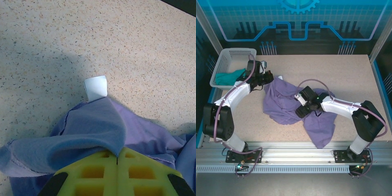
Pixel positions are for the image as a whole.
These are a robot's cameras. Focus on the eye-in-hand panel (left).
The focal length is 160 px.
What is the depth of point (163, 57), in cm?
37.7
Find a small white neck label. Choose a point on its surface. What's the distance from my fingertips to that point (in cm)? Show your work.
Where the fingertips would meet: at (117, 156), depth ≈ 9.3 cm
Small white neck label: at (95, 87), depth ≈ 21.0 cm
Forward = object depth − fingertip depth = 21.0 − 9.3 = 11.7 cm
Right of the fingertips ≈ -2.7 cm
Down from the fingertips ≈ -4.8 cm
Total distance = √(forward² + right² + down²) = √(11.7² + (-2.7)² + (-4.8)²) = 12.9 cm
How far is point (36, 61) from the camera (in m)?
0.24
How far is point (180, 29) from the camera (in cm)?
43.7
